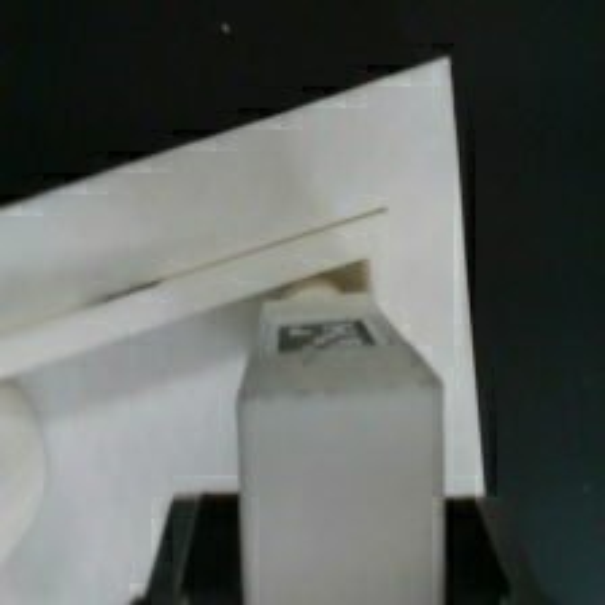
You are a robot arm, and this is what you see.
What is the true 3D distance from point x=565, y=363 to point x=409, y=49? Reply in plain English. approx 0.082 m
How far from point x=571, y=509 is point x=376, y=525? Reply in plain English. About 0.127 m, straight-line.
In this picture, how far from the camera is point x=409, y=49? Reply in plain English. About 0.145 m.
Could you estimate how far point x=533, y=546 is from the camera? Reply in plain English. Its depth is about 0.156 m.
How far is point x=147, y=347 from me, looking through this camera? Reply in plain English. The depth is 0.156 m.
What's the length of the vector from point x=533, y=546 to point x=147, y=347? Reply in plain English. Approximately 0.147 m.
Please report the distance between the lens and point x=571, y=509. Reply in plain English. Close to 0.154 m.
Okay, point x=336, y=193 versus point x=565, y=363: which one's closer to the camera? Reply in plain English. Point x=336, y=193, it seems.
